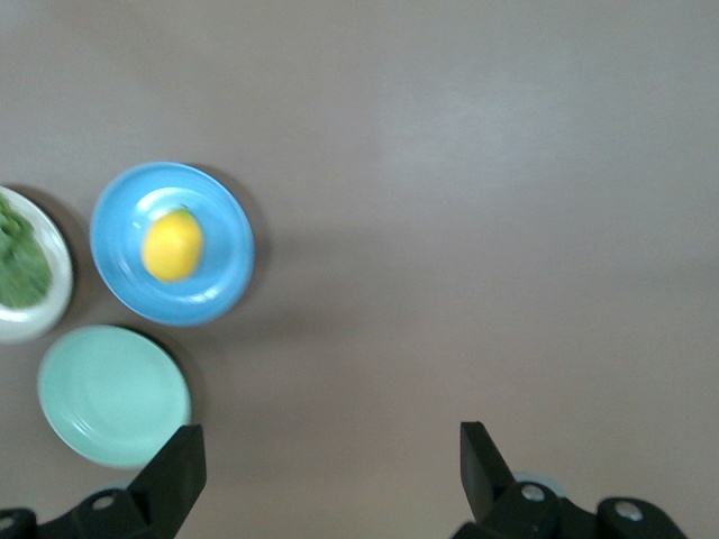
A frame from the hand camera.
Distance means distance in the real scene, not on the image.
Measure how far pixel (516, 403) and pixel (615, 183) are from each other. ~30.2 cm.
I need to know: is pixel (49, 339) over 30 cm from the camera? Yes.
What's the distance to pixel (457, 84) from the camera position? ~49.8 cm.
